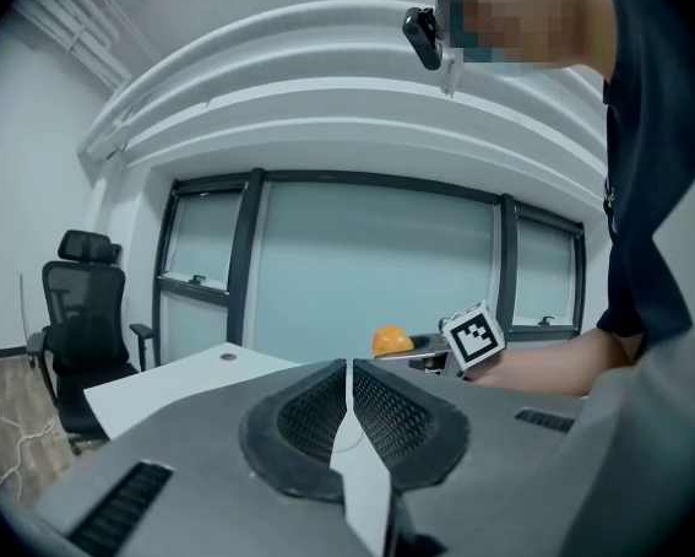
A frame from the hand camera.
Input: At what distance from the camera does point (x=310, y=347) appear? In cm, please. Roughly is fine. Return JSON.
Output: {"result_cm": 116}
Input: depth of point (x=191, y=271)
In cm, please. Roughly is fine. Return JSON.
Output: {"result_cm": 126}
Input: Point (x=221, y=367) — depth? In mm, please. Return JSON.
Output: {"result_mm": 566}
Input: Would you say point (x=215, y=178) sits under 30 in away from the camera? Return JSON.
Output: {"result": false}
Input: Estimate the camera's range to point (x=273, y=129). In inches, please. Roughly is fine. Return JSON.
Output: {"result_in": 33}
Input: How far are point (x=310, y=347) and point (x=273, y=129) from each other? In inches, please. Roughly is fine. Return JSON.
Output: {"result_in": 53}
